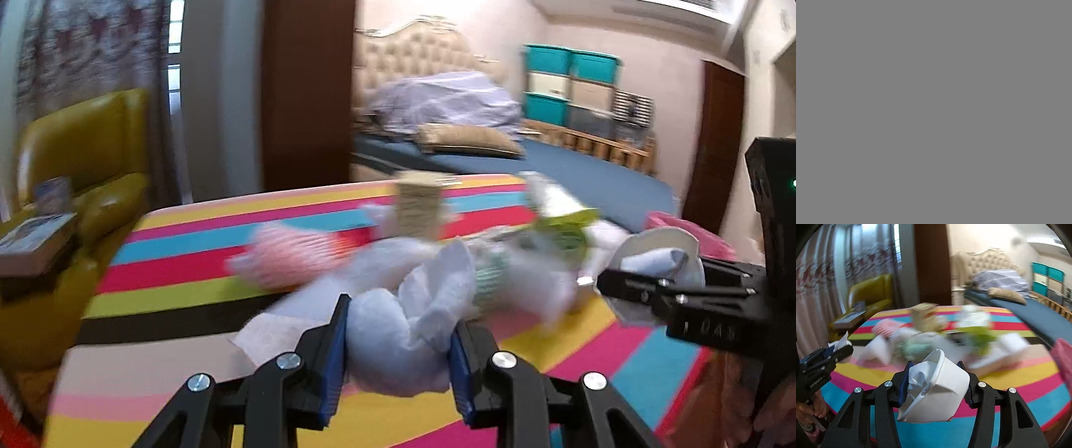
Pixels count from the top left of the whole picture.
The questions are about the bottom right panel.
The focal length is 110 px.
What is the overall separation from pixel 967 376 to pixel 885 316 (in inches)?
22.22

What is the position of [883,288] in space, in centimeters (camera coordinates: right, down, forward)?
(-77.8, -75.4, 134.3)

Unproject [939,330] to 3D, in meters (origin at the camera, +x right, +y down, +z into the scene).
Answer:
(0.015, -0.024, 0.352)

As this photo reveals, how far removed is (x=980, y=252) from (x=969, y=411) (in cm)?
242.8

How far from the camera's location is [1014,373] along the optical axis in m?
0.183

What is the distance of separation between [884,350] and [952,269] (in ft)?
2.523

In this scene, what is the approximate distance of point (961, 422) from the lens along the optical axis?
0.126m

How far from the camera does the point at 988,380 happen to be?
0.186 m

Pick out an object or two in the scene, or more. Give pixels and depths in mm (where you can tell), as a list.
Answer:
- white paper cup [943, 389]: 69 mm
- pink bag [1063, 358]
- bed [1023, 313]: 785 mm

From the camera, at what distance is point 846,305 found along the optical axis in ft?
4.393

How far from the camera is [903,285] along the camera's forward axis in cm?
147.7

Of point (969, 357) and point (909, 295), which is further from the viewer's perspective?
point (909, 295)

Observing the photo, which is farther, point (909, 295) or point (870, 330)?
point (909, 295)

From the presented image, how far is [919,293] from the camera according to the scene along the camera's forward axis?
0.763 m

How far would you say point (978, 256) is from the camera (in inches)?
58.79

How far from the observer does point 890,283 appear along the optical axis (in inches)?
56.91

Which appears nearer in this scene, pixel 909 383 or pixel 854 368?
pixel 909 383

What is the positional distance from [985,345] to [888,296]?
1.631 metres
